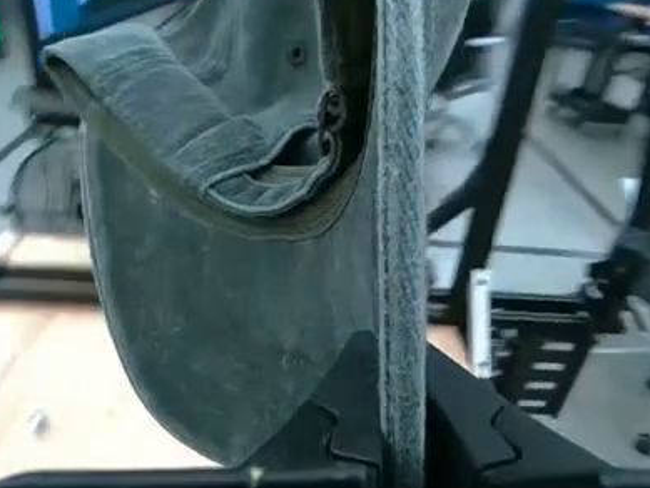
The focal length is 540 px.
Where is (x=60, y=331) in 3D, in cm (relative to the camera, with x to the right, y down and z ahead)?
(-36.3, 12.1, 74.4)

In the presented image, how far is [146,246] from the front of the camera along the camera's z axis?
0.17 metres

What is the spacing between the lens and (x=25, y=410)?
622 mm

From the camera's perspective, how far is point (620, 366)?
79.49 inches

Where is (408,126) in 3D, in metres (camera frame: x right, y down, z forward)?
(0.011, -0.015, 0.069)

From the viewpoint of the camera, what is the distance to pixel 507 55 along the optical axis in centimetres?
61.9

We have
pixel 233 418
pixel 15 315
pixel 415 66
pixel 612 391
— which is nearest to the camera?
pixel 415 66

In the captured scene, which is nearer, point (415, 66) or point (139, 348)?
point (415, 66)

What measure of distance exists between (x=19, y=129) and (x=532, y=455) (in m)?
4.10

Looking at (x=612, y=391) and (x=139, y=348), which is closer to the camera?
(x=139, y=348)

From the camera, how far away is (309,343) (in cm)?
14.9

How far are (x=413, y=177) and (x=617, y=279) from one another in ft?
2.83

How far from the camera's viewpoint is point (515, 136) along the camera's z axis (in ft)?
2.21

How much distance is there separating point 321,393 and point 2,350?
0.76 meters

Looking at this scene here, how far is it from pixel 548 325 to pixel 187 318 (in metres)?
0.77

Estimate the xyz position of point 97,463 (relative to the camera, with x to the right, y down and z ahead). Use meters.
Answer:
(-0.242, 0.235, 0.573)

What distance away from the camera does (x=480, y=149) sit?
68.3cm

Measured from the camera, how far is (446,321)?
0.81 m

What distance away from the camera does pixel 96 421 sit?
62.1cm

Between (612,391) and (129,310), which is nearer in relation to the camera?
(129,310)

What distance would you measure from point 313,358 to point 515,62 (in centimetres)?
57.7

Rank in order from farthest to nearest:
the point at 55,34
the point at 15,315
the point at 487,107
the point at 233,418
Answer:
1. the point at 55,34
2. the point at 15,315
3. the point at 487,107
4. the point at 233,418

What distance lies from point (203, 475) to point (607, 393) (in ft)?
7.12
